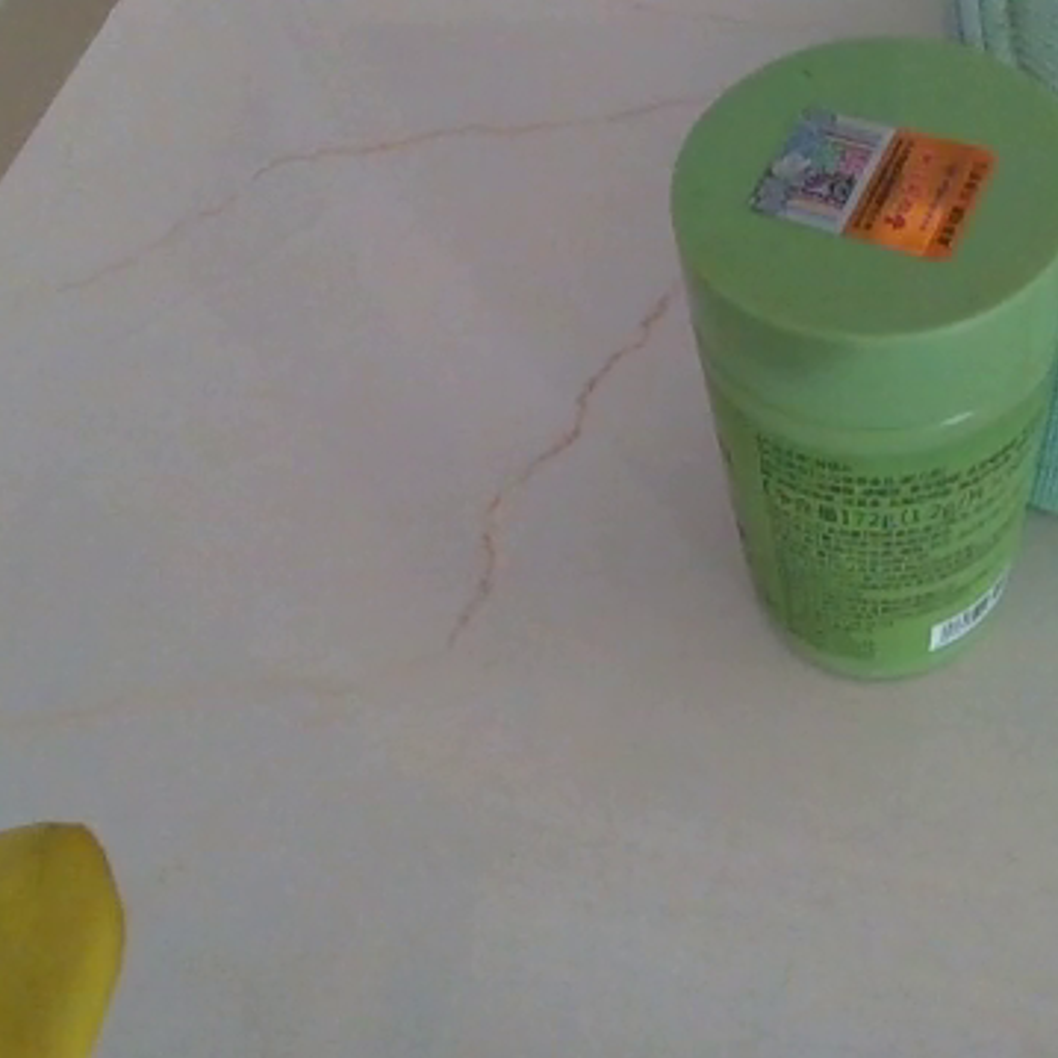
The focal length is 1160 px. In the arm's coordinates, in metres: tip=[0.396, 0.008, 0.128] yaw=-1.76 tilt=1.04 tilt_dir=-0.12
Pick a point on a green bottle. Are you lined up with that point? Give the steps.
Green bottle: at (882, 193)
Spot straight below the gripper: (776, 1045)
Gap right in the image ≈ 0.024 m
Gap up in the image ≈ 0.078 m
Image right, in the arm's axes = (cos(yaw), sin(yaw)) = (cos(-1.76), sin(-1.76)) = (-0.188, -0.982)
Image up, in the arm's axes = (-sin(yaw), cos(yaw)) = (0.982, -0.188)
Move = gap right × image right + gap up × image up = 0.024 × (-0.188, -0.982) + 0.078 × (0.982, -0.188) = (0.072, -0.038) m
Goal = tip + move = (0.396, 0.008) + (0.072, -0.038) = (0.468, -0.030) m
Length of the move = √(0.072² + (-0.038)²) = 0.081 m
Lined up (within 0.02 m)? 0.081 ≥ 0.02, so no
